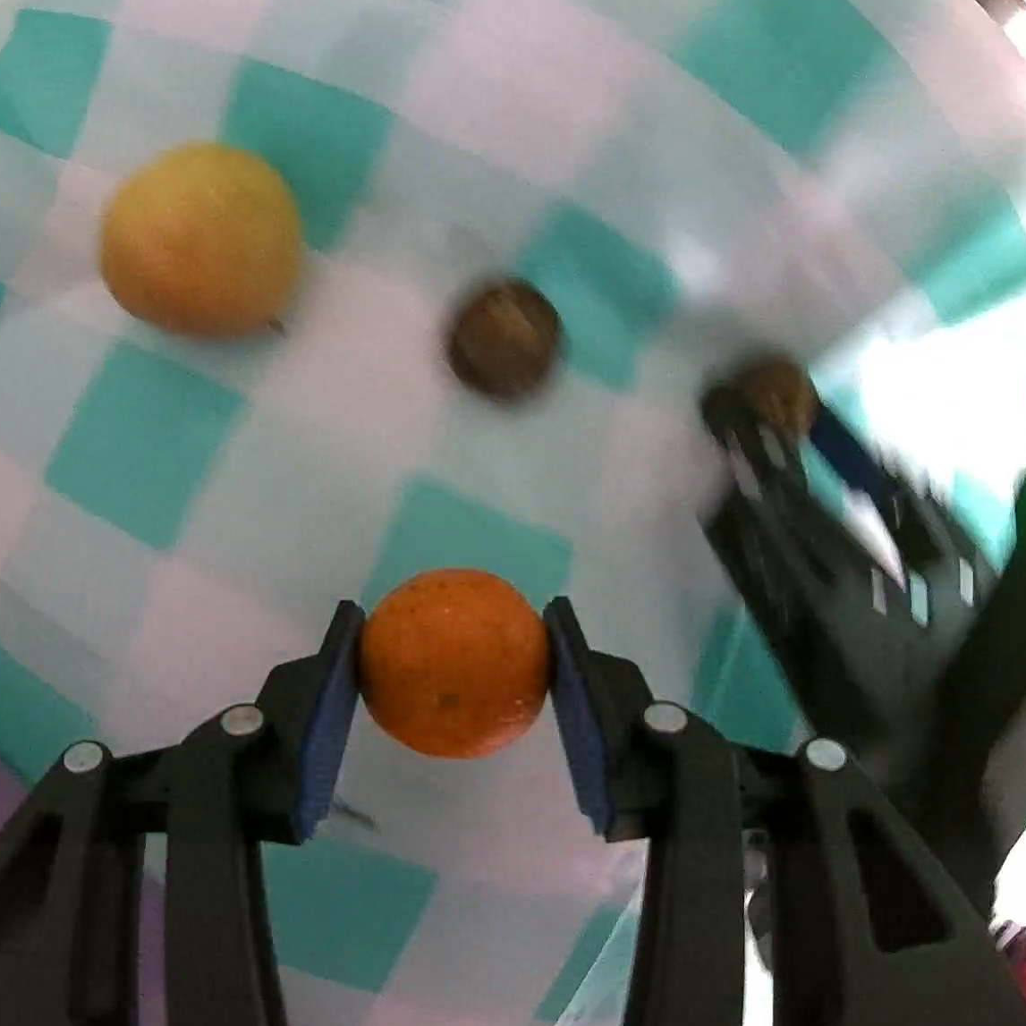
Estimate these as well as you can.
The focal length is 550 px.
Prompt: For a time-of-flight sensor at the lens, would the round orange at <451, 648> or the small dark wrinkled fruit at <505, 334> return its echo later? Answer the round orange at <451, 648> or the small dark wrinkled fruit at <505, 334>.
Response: the small dark wrinkled fruit

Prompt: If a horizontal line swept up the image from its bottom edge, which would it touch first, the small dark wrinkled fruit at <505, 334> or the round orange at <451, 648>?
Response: the round orange

